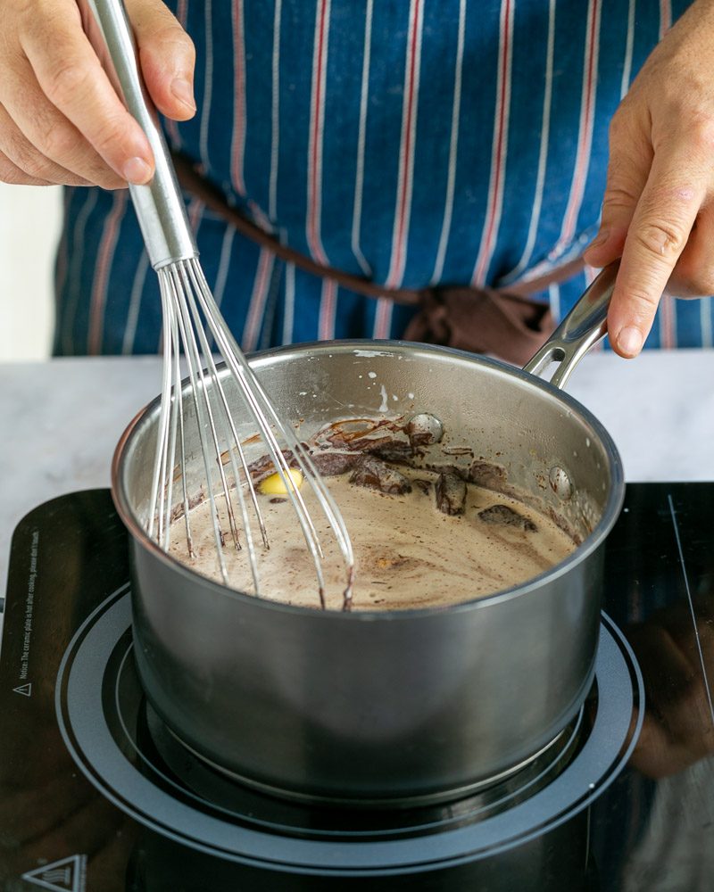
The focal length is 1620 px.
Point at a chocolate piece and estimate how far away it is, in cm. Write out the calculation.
Location: (379, 476)
Opposite edges: (355, 467), (410, 489)
Span in the image = √((410 − 355)² + (489 − 467)²) = 59 px
Physical span ≈ 2.5 cm
Depth = focal length × physical span ÷ span in the image = 1620 × 2.5 ÷ 59 = 68.6 cm
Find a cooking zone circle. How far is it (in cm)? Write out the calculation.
Location: (323, 830)
Opposite edges: (69, 749), (595, 794)
Span in the image = √((595 − 69)² + (794 − 749)²) = 528 px
Physical span ≈ 18.0 cm
Depth = focal length × physical span ÷ span in the image = 1620 × 18.0 ÷ 528 = 55.2 cm
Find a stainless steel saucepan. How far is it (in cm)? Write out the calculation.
Location: (389, 660)
Opposite edges: (211, 763), (612, 285)
Span in the image = √((612 − 211)² + (763 − 285)²) = 624 px
Physical span ≈ 20.3 cm
Depth = focal length × physical span ÷ span in the image = 1620 × 20.3 ÷ 624 = 52.7 cm
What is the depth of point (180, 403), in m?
0.591
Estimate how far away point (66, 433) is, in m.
0.736
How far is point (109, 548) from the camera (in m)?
0.656
